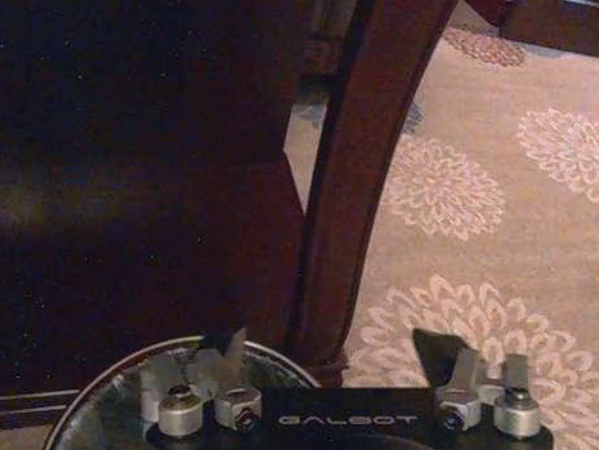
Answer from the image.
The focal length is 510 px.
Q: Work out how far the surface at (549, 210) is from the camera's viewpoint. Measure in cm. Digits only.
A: 110.1
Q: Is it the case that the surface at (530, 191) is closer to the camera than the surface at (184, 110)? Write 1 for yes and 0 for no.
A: 0
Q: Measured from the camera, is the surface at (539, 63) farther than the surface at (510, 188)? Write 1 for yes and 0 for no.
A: 1
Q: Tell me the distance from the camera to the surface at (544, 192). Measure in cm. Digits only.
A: 114.6
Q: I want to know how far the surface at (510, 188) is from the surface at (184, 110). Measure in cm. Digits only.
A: 74.7
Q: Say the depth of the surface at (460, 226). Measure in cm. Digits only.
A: 100.5
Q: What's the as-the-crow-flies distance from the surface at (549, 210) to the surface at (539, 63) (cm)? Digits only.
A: 82.7
